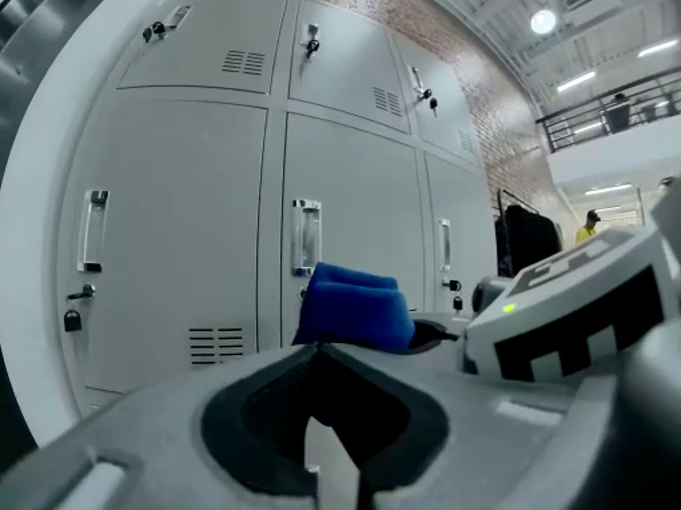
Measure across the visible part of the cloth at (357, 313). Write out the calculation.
Physical span ~ 7.8 cm
Edges: (303, 302), (413, 326)
Span in pixels = sqrt((413 - 303)**2 + (326 - 302)**2) = 113 px
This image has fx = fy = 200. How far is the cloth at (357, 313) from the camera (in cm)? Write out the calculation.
Depth = focal length * physical span / span in pixels = 200 * 7.8 / 113 = 13.8 cm
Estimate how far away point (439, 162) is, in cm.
39.4
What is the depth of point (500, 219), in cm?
90.2
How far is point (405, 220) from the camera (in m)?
0.339
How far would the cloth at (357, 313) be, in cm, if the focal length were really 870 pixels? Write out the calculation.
Depth = focal length * physical span / span in pixels = 870 * 7.8 / 113 = 60.1 cm
